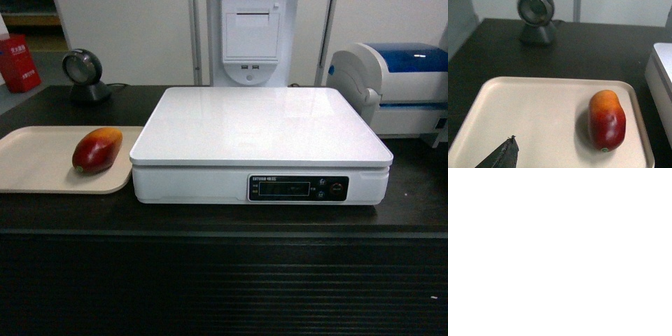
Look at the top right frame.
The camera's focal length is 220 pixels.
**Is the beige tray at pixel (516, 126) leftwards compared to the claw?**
yep

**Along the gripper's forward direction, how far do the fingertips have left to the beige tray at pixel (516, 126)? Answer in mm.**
220 millimeters

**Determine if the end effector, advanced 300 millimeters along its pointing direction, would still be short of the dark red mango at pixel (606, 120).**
nope

